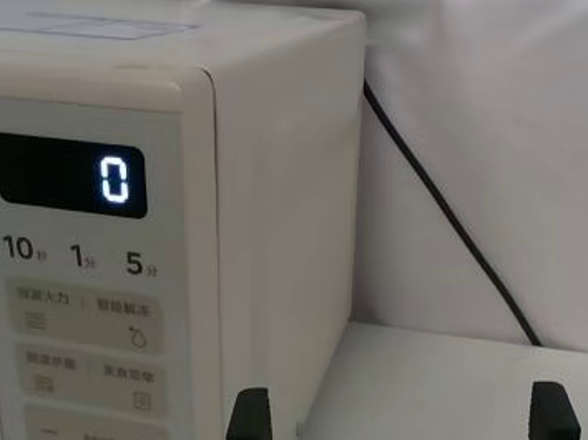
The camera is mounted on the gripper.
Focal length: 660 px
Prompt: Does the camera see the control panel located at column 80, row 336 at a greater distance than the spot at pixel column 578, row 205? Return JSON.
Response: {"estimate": false}

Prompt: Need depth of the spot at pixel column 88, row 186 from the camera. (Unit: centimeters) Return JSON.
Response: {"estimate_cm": 21.8}

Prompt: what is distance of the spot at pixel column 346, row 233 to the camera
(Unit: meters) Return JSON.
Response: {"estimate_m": 0.480}

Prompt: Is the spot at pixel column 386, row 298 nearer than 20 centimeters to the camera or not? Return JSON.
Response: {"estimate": false}

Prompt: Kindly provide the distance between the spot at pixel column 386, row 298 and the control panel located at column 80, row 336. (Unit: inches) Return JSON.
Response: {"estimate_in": 13.6}

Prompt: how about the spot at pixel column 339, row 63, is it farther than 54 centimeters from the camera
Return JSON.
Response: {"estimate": false}

